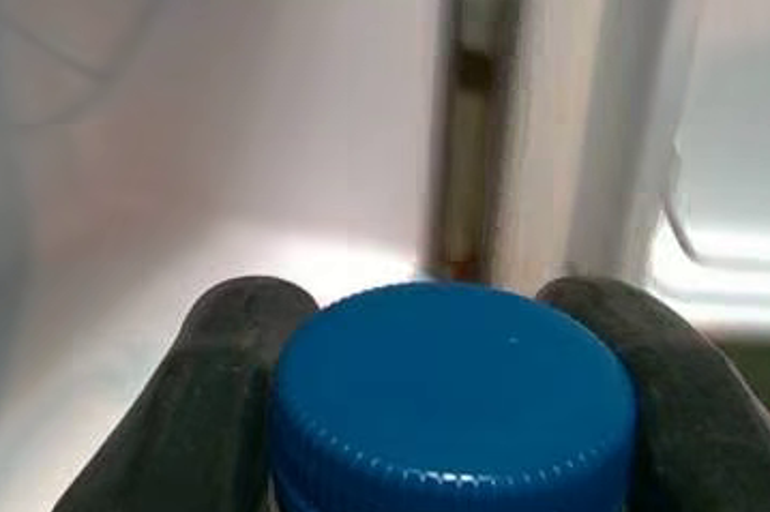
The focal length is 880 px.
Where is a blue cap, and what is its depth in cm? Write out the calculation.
Pixel: (455, 418)
Edge pixels: (272, 425), (629, 470)
Apparent size = √((629 - 272)² + (470 - 425)²) = 360 px
Physical size ≈ 2.7 cm
Depth = focal length · physical size / apparent size = 880 · 2.7 / 360 = 6.6 cm
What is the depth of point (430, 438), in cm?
6.3
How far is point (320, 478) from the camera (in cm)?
6.4
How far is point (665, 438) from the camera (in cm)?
6.6
